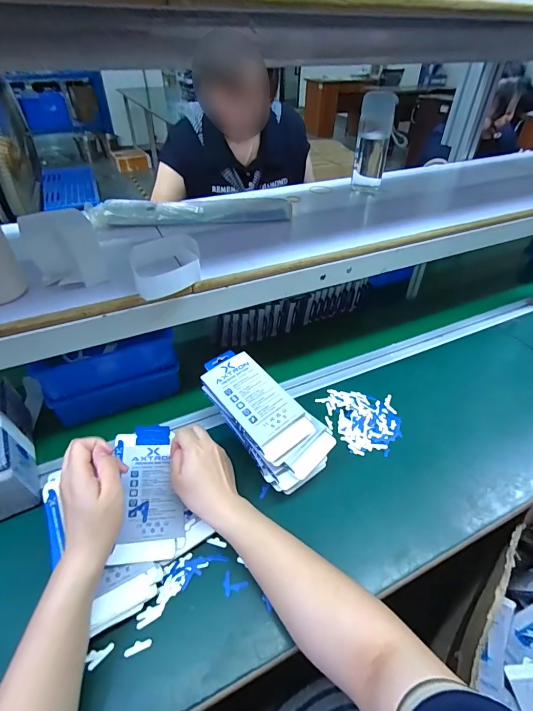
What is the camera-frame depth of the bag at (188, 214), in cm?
60.6
